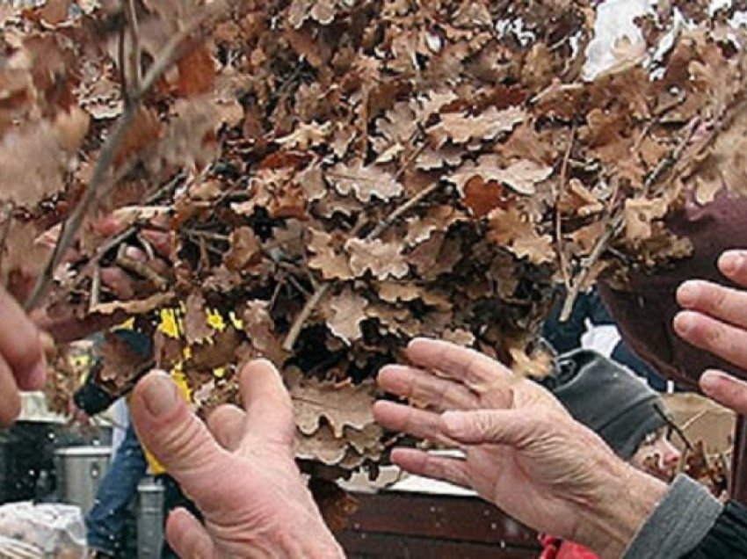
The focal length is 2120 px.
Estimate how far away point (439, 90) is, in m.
1.57
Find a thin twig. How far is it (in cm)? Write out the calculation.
Location: (620, 220)
Opposite edges: (560, 318), (697, 121)
Span in pixels = √((697 - 560)² + (318 - 121)²) = 240 px
Actual span ≈ 17.6 cm
Depth = focal length × actual span / span in pixels = 2120 × 17.6 / 240 = 155.5 cm
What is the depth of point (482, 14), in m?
1.61
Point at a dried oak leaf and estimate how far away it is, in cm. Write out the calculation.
Location: (504, 175)
Opposite edges: (448, 177), (551, 174)
Span in pixels = √((551 - 448)² + (177 - 174)²) = 103 px
Actual span ≈ 7.4 cm
Depth = focal length × actual span / span in pixels = 2120 × 7.4 / 103 = 152.3 cm
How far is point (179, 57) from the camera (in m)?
1.20
